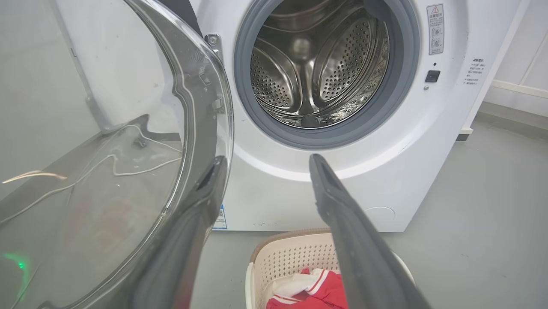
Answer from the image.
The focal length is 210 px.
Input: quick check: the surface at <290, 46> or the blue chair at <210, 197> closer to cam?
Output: no blue chair visible
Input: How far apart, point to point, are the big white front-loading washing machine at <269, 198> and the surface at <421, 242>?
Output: 498 millimeters
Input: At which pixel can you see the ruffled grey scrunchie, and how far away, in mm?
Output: not visible
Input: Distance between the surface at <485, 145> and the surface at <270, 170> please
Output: 1294 millimeters
